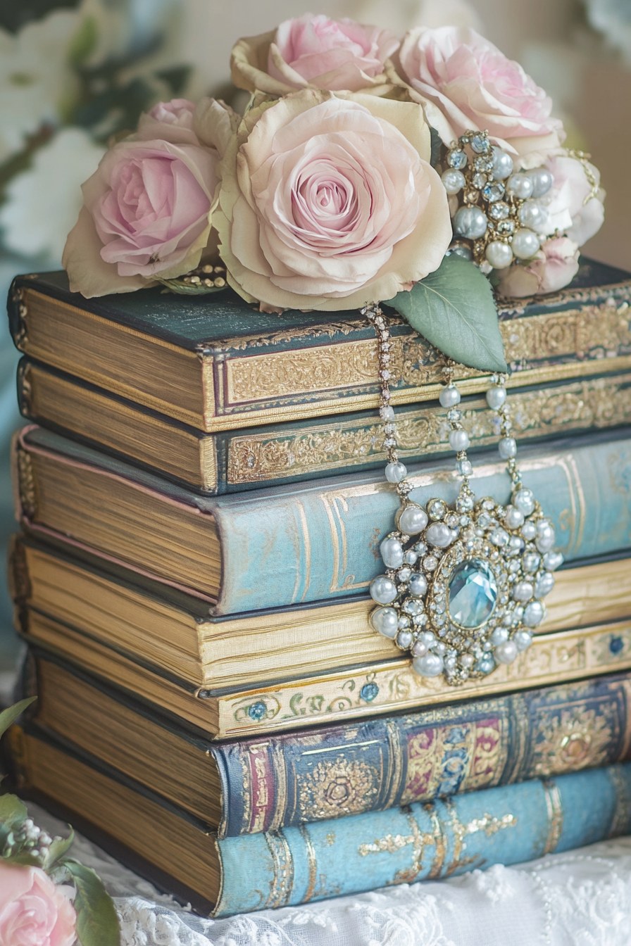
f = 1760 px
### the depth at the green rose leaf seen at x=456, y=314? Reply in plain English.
I'd say 24.5 in.

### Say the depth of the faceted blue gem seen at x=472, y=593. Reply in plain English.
24.9 in from the camera.

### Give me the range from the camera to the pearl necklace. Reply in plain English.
Somewhere near 24.8 in.

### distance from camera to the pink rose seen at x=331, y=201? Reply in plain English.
It's about 23.8 in away.

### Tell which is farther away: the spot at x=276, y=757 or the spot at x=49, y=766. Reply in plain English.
The spot at x=49, y=766 lies farther out.

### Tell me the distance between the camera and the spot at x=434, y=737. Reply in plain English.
Roughly 25.4 in from the viewpoint.

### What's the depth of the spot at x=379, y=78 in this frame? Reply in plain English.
It's 25.5 in away.

